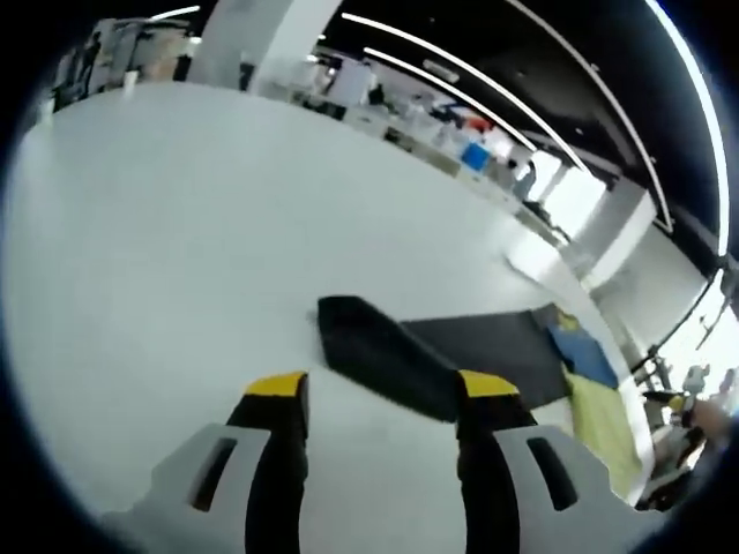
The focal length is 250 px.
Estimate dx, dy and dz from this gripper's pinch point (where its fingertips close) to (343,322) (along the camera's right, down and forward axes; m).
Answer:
(-0.020, -0.019, 0.025)

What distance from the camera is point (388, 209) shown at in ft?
1.161

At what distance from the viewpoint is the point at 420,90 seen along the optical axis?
15.744ft

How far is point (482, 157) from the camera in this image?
6.824 feet

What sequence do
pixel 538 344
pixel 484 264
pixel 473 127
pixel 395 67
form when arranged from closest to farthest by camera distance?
pixel 538 344
pixel 484 264
pixel 395 67
pixel 473 127

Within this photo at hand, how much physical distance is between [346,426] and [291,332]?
0.067 m

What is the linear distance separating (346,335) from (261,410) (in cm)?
8.0

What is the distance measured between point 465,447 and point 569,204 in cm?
588.9

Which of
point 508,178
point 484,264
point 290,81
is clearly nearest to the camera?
point 484,264

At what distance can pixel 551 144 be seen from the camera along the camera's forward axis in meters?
4.313

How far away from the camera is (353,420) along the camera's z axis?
120mm

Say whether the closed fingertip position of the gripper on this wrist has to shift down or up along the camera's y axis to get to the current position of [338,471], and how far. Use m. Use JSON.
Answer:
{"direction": "down", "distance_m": 0.051}

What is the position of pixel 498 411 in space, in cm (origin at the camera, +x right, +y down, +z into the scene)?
(4.3, 5.1, 7.1)

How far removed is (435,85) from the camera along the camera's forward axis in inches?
183.90

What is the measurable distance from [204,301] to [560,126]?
556.6 cm

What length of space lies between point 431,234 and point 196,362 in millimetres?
328

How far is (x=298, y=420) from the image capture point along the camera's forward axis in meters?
0.073

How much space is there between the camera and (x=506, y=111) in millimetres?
4433

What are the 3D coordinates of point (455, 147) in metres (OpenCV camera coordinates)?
(0.729, -1.197, 2.070)

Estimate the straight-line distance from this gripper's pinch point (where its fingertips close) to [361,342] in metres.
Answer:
0.026

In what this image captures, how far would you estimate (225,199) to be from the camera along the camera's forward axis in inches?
8.12

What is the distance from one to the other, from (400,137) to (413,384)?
4.384 meters

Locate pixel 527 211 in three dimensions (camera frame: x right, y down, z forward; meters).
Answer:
(1.625, -0.661, 2.305)

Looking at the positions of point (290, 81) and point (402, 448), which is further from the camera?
point (290, 81)

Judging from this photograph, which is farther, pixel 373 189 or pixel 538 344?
pixel 373 189

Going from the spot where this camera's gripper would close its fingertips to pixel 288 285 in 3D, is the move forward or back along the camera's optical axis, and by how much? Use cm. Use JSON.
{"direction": "forward", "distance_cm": 4.7}

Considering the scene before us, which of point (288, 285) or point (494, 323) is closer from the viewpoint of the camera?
point (288, 285)
